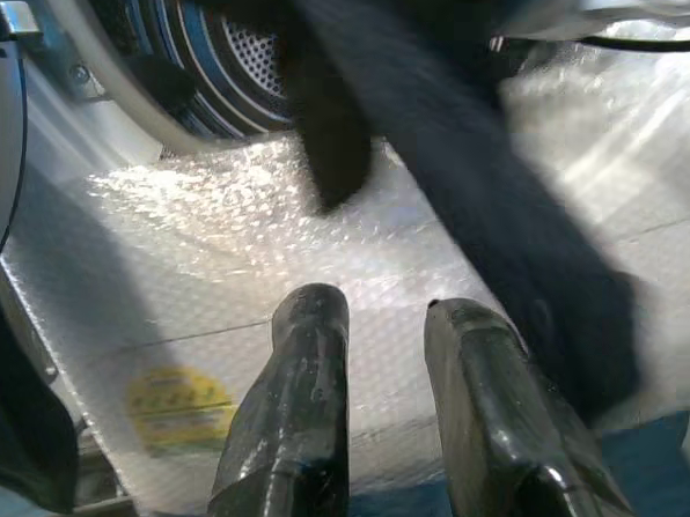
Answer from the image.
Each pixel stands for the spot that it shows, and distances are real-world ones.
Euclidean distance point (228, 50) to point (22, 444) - 73.3 centimetres
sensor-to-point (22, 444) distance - 21.4 centimetres
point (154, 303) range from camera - 30.5 centimetres
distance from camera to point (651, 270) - 31.8 centimetres
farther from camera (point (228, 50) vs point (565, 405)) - Point (228, 50)
